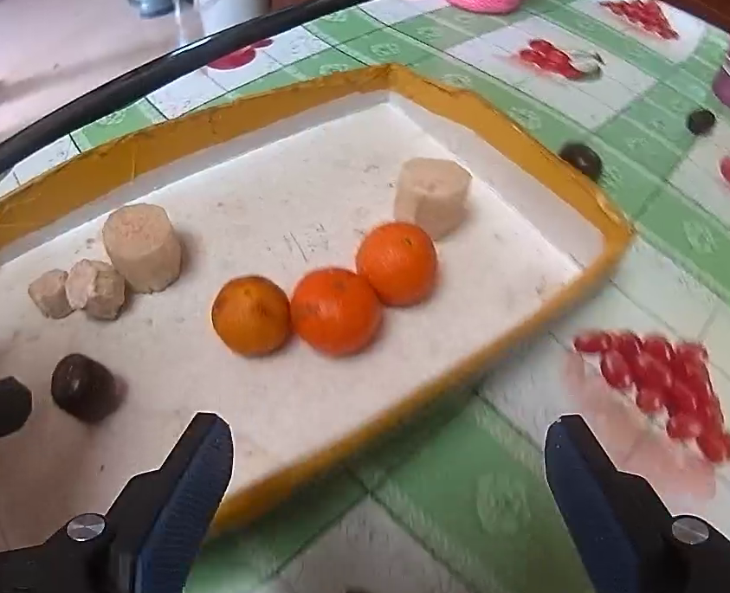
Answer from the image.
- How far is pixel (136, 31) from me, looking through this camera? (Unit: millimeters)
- Approximately 1962 mm
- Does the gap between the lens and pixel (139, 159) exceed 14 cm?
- Yes
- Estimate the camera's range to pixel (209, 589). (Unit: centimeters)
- Approximately 16.2 cm
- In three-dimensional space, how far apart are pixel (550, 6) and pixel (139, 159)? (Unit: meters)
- Approximately 0.428 m
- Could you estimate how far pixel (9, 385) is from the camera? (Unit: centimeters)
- Approximately 13.7 cm
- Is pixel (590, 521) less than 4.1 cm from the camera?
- No
